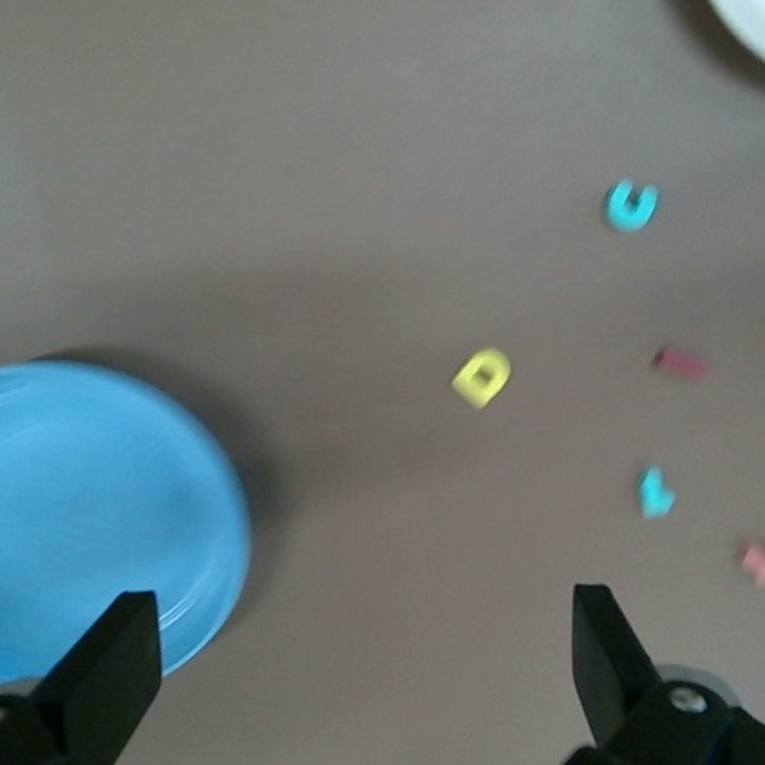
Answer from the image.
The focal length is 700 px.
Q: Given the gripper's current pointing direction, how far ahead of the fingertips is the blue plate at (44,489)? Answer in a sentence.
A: Along where the gripper points, the separation between its tips and the blue plate at (44,489) is 21.9 centimeters.
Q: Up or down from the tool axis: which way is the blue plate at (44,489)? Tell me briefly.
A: It's down.
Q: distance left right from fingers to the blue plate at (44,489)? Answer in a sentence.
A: In the left-right direction, the blue plate at (44,489) is displaced from the claw by 19.6 centimeters left.
